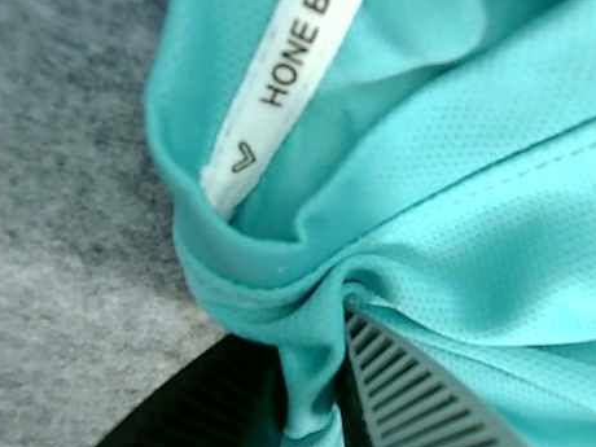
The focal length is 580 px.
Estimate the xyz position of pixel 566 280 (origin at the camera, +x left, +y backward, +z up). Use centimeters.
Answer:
(-4.8, -10.2, -1.0)

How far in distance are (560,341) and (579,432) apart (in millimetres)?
31

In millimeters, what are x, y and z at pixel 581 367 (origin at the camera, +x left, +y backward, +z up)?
(-58, -117, -29)

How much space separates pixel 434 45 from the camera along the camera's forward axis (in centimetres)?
8.6

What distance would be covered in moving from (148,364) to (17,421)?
0.039 metres

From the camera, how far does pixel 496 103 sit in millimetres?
89

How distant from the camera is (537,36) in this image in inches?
3.32

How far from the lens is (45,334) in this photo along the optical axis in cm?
12.2

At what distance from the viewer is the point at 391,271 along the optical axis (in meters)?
0.106

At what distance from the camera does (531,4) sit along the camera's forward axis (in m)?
0.083

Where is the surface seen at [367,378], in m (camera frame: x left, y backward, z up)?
(-0.012, -0.097, -0.026)

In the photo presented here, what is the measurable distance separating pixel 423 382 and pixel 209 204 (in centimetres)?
4.5

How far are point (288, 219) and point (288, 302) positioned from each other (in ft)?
0.054

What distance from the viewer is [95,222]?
105mm

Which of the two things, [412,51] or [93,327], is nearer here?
[412,51]

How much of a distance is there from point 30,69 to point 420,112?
0.058 m

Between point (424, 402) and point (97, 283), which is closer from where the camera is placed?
point (424, 402)

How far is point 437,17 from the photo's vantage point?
8.4 centimetres

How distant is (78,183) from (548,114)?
7.7 centimetres

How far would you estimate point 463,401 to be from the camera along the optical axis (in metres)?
0.090
